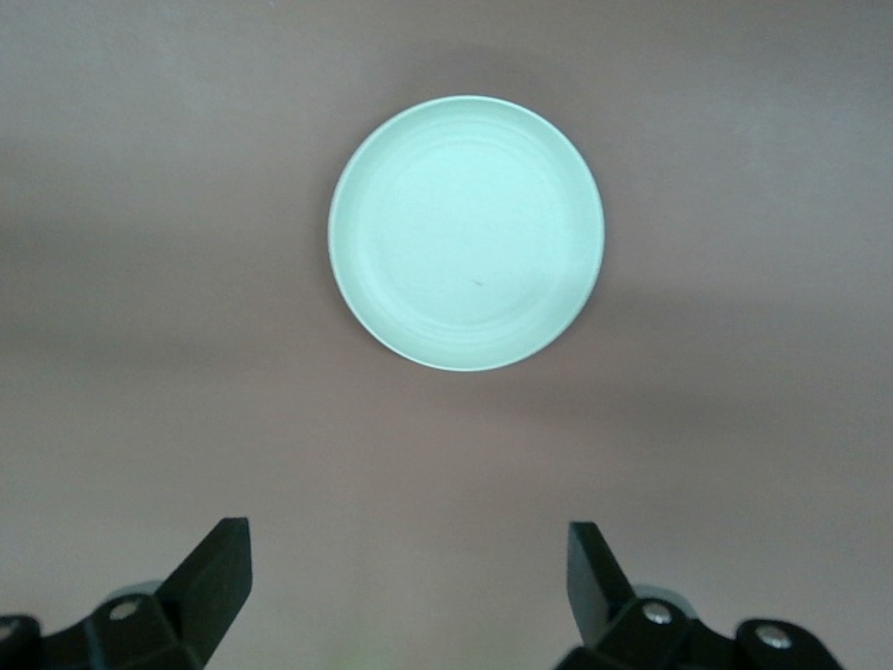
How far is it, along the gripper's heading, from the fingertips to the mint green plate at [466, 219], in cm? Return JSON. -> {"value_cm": 31.2}
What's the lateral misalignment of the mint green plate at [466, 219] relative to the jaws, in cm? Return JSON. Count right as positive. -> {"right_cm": 2.8}
